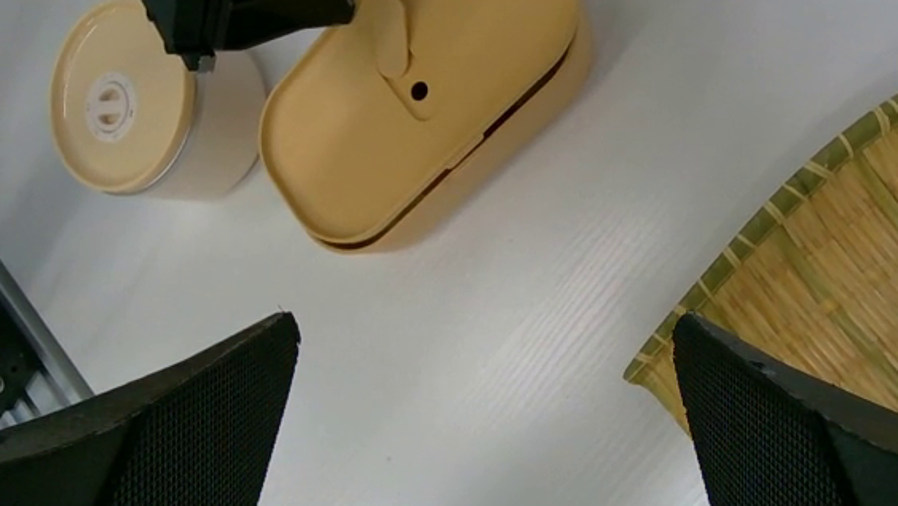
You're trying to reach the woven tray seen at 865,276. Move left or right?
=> Right.
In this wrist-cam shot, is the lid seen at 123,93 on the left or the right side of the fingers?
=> Left.
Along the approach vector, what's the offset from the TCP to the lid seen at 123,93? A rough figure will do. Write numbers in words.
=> Twenty-two centimetres.
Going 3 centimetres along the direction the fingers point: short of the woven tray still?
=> Yes.
